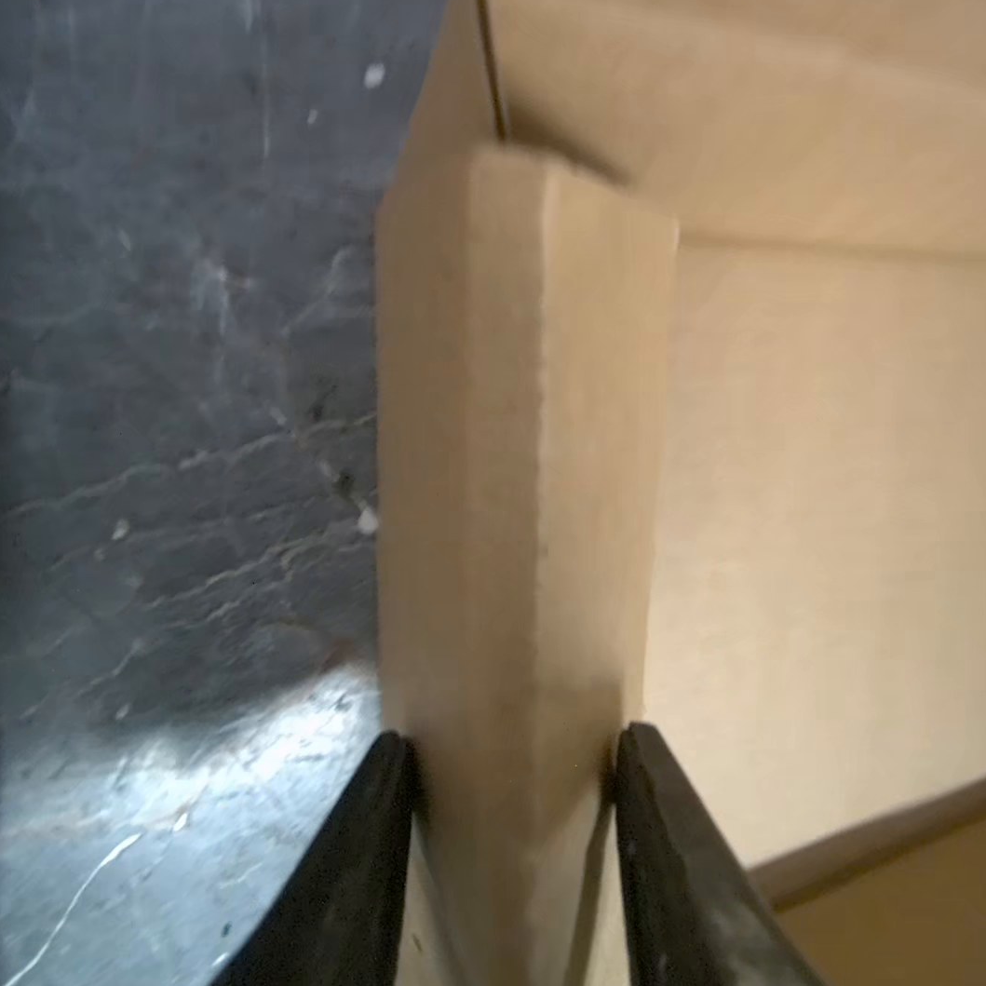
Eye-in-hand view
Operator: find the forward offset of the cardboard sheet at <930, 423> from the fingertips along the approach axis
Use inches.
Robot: 2.9 in.
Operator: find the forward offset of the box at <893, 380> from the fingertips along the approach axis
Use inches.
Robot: 2.8 in.
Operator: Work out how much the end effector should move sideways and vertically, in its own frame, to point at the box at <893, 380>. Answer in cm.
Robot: 8.9 cm right and 2.9 cm up.
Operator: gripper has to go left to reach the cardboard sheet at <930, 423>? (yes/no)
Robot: No.
